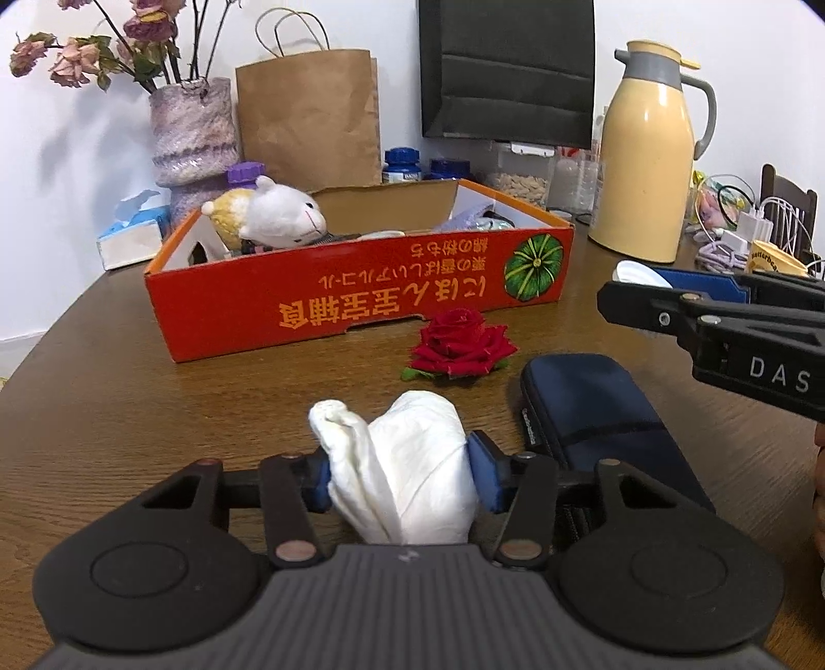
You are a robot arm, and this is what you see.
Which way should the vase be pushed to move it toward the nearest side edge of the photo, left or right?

Left

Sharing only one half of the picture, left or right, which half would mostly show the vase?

Left

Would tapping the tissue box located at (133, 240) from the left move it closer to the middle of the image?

Yes

